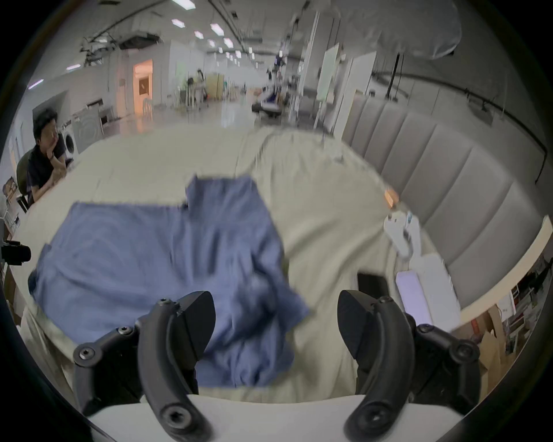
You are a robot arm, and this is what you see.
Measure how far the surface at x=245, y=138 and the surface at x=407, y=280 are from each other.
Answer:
roughly 0.785 metres
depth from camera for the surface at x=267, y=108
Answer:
roughly 3.114 metres
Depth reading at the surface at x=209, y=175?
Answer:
roughly 0.426 metres
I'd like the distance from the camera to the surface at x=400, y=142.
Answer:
roughly 0.479 metres
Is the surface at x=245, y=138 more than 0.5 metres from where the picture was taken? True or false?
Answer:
true
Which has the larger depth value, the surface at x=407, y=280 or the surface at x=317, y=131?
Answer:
the surface at x=317, y=131
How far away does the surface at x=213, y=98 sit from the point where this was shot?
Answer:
roughly 4.986 metres
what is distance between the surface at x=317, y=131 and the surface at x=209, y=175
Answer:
roughly 3.465 metres
